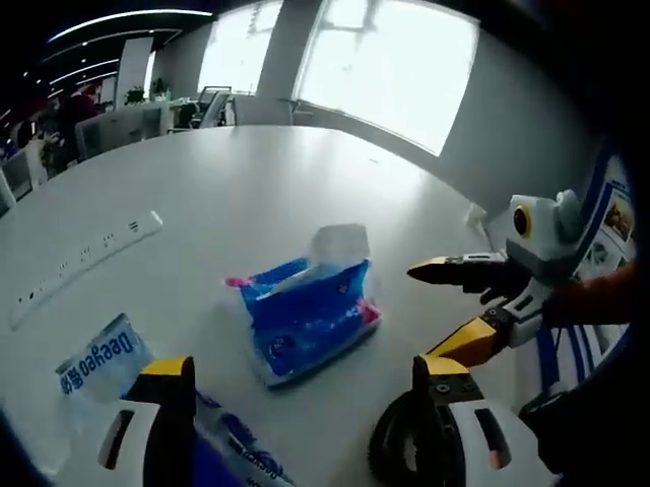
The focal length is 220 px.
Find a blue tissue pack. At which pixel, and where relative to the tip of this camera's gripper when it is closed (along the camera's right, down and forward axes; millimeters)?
[310,309], offset (-1, -8, 46)

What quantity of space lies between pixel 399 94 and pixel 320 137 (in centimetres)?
146.1

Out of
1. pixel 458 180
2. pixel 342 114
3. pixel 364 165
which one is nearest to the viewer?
pixel 364 165

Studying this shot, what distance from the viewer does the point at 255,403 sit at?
0.453 feet

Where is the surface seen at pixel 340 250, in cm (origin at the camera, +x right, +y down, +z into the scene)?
(2.1, -0.6, 17.8)

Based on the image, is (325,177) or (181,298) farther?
(325,177)

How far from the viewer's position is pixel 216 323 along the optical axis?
0.18m

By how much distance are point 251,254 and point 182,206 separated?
0.523 feet

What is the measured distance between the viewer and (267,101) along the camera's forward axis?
1.13 metres

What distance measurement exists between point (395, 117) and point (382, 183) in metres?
1.69

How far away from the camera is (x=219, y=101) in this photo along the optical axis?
4.538 feet

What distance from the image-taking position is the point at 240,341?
0.17 meters

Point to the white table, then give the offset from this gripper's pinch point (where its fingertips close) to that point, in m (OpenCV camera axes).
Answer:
(223,183), offset (-0.167, -0.190, 0.237)

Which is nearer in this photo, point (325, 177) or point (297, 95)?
point (325, 177)

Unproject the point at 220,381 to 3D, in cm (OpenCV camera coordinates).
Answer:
(-7.7, 10.2, 14.3)

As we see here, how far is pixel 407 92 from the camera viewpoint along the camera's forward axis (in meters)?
1.41

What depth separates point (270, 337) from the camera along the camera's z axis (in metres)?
0.15

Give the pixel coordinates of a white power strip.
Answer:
(86, 253)

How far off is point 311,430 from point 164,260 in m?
0.24

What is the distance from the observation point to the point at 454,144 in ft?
4.59

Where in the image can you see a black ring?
(398, 447)
